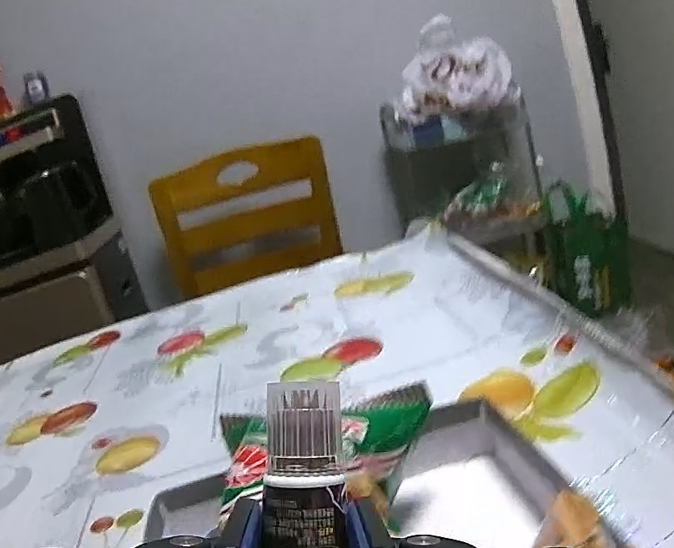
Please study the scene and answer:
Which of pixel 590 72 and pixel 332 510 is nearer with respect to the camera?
pixel 332 510

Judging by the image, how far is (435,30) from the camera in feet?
4.43

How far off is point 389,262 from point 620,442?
0.47 metres

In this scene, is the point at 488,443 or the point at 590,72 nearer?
the point at 488,443

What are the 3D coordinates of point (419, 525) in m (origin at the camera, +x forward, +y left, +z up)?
(0.293, -0.042, -0.124)

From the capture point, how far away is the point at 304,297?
0.70 meters

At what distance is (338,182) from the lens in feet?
5.31

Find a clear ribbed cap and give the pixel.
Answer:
[304,432]

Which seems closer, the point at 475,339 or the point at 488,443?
the point at 488,443

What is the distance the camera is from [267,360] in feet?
1.82

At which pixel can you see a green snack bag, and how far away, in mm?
(382,431), 249 mm

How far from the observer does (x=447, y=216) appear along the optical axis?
1520mm

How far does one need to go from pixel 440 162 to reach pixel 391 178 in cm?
14.7

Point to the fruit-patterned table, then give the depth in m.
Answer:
(2, 460), 0.493 m

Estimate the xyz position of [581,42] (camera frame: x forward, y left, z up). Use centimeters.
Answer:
(159.8, -69.2, 67.8)

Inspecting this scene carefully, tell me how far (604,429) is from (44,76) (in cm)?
159.1

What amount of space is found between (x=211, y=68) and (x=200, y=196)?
345mm

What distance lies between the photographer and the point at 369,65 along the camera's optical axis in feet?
5.08

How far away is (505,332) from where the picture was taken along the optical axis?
1.525 ft

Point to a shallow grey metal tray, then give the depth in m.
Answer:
[524,460], 0.291 m

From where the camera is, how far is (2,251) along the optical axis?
4.755 ft
